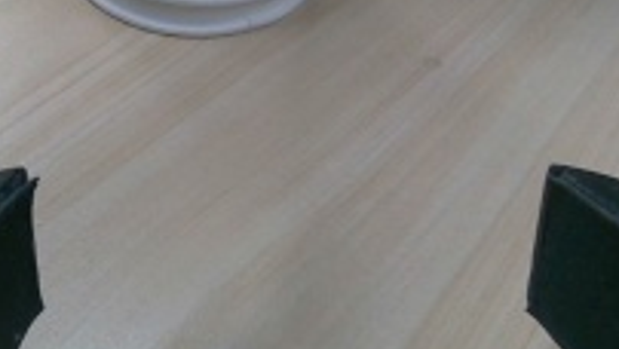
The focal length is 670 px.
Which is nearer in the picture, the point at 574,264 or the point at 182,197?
the point at 574,264

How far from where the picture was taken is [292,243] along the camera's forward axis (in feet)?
0.549

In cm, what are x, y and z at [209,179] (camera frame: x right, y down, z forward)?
(-2.7, 0.1, 17.5)

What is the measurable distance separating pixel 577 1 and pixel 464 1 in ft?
0.157

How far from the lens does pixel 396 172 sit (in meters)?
0.190

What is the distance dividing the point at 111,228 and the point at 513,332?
0.325ft

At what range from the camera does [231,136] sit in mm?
186

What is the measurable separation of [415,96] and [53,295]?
12.4cm

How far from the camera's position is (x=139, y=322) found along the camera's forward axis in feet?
0.474

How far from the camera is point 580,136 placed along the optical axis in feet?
0.711

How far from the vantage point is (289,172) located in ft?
0.595

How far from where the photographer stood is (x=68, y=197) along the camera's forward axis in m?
0.161

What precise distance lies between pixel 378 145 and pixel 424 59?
1.80 inches

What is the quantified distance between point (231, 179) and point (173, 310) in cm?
4.2

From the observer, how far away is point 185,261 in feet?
0.515

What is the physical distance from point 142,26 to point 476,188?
111 mm

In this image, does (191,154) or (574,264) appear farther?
(191,154)

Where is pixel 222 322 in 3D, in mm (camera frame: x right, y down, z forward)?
(-20, 33, 149)

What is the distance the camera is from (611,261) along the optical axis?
83mm

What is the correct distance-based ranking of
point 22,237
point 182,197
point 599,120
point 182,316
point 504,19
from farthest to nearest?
point 504,19, point 599,120, point 182,197, point 182,316, point 22,237

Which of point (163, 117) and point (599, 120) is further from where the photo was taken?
point (599, 120)

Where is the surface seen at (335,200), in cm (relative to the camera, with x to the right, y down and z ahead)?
(0.6, 0.7, 17.9)

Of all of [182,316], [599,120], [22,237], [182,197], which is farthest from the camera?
[599,120]
